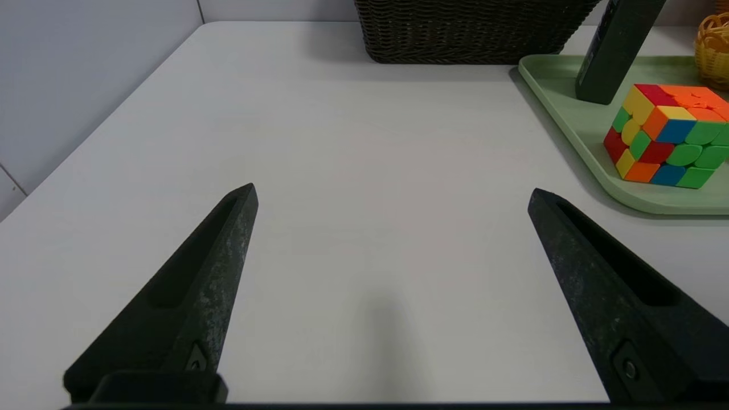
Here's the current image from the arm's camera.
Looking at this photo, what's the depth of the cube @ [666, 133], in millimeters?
about 247 millimetres
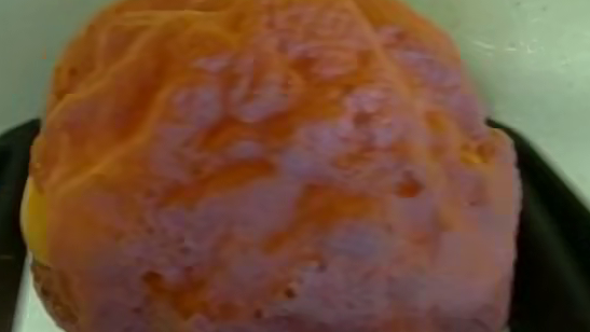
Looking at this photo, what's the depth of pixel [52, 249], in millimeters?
about 76 millimetres
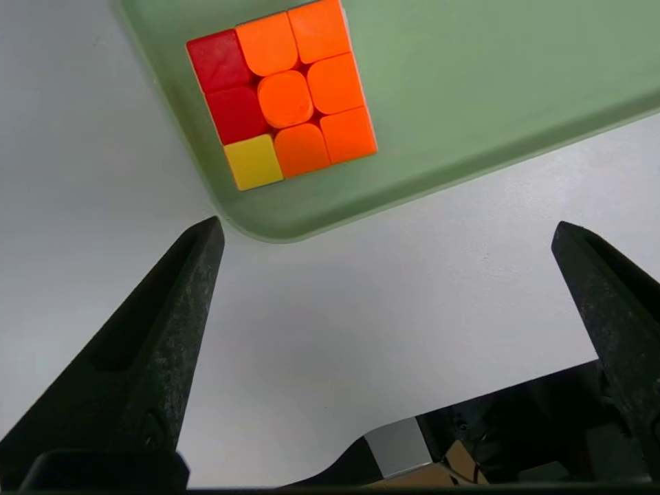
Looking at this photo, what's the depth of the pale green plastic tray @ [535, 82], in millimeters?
about 206 millimetres
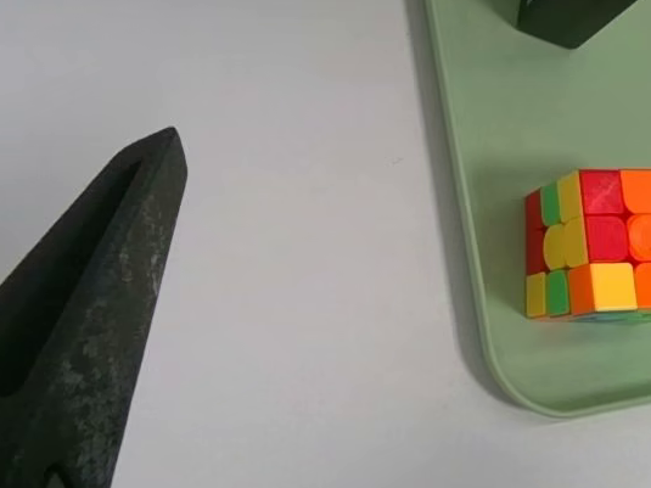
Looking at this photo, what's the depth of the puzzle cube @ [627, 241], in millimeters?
about 289 millimetres
